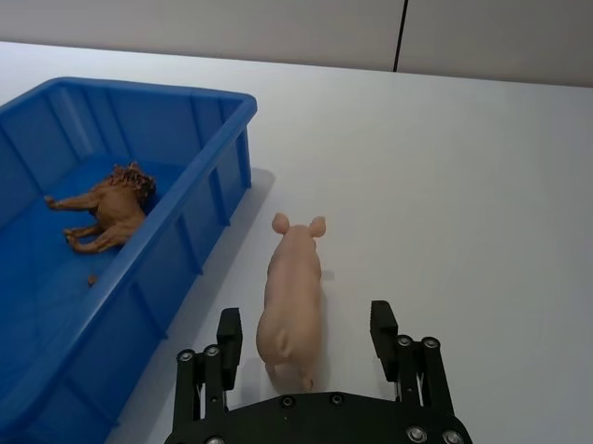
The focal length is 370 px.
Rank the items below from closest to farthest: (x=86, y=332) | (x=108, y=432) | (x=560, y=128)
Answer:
(x=86, y=332) → (x=108, y=432) → (x=560, y=128)

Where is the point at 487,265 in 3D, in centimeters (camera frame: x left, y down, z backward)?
(-12.9, 2.9, -24.8)

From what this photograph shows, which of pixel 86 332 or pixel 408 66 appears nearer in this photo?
pixel 86 332

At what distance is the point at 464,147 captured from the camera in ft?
1.156

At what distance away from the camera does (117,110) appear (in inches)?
11.91

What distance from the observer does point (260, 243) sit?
0.864 feet

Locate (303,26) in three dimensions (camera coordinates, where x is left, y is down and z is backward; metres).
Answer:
(-0.008, -0.256, -0.479)

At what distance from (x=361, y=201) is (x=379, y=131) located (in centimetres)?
11.4

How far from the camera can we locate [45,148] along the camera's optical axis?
29.3 centimetres

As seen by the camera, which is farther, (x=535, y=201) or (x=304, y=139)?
(x=304, y=139)

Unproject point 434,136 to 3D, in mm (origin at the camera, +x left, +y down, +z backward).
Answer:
(-138, -86, -367)

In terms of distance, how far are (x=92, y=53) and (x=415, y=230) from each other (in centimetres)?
54.4

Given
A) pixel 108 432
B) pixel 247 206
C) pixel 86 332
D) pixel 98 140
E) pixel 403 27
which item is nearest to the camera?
pixel 86 332

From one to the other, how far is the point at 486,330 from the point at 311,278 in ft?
0.374

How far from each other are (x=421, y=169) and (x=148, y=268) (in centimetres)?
24.7

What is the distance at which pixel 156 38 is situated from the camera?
53.9 cm

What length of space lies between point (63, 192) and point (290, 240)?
0.218m

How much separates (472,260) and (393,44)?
33.3 centimetres

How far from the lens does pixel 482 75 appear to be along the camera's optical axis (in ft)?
1.529

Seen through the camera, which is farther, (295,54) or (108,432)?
(295,54)

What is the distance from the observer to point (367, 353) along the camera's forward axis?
0.665ft

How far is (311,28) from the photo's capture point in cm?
47.9

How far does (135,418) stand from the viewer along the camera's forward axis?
0.178 metres
